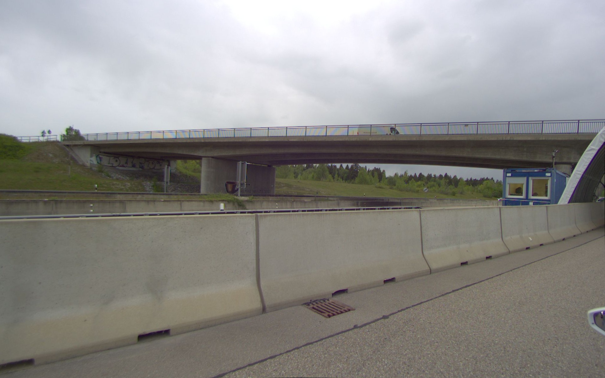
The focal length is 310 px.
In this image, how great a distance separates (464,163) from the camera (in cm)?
4049

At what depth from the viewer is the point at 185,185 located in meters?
51.5

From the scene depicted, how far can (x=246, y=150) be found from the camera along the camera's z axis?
41351 millimetres

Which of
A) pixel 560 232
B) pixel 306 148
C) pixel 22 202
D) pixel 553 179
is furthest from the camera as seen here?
pixel 306 148

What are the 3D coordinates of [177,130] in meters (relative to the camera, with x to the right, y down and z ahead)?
(-17.91, -8.20, 43.73)

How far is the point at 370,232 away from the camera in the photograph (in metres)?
5.15

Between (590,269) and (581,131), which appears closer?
(590,269)

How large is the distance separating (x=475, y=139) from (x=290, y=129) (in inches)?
769

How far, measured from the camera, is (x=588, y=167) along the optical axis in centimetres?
1589

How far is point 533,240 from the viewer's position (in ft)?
29.8

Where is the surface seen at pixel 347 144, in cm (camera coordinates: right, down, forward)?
(488, -521, 3574)

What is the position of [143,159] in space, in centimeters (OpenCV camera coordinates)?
(-3040, -584, 5848)

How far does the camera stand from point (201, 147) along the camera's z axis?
1751 inches

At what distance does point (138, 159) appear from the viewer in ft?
190

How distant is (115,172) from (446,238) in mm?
58621

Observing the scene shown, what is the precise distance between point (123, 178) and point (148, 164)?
8610 millimetres

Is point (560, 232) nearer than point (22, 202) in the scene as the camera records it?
Yes

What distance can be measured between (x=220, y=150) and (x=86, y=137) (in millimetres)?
26547

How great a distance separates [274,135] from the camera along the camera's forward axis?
123 feet

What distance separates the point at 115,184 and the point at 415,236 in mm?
46537

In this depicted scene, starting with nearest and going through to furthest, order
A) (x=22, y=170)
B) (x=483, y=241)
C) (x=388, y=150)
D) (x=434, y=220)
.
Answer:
(x=434, y=220) < (x=483, y=241) < (x=388, y=150) < (x=22, y=170)

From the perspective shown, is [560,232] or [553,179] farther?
[553,179]

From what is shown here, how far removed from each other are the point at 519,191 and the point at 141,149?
4980cm
